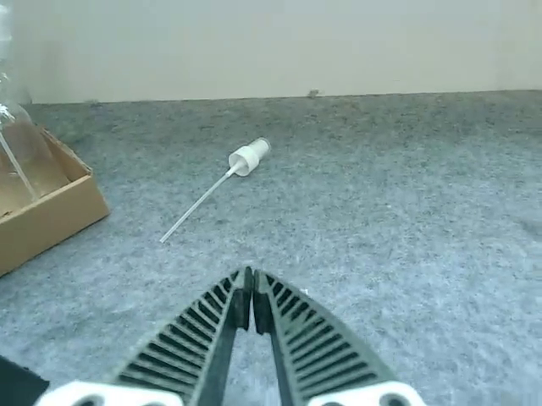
<question>From the camera's viewpoint, is the spot at pixel (239, 55) closer in than the spot at pixel (98, 338)? Reply YES or NO.</question>
<answer>NO.</answer>
<question>Distance of the spot at pixel (367, 302) from camera < 0.12 meters? Reply YES or NO.</question>
<answer>NO.</answer>
<question>In this picture, how far from the camera is the spot at pixel (480, 109)? Answer in m. Roughly is fine.</question>
<answer>0.40 meters.</answer>
<question>Tell me the distance from the viewpoint to the spot at pixel (351, 74). Answer in m. Roughly is fine.</question>
<answer>0.43 meters.</answer>
<question>What's the depth to the spot at pixel (72, 89)? Answer in m. Roughly is fine.</question>
<answer>0.46 meters.</answer>
<question>Tell me the distance from the viewpoint to the spot at pixel (173, 102). Answer in m. Roughly is fine.</question>
<answer>0.46 meters.</answer>
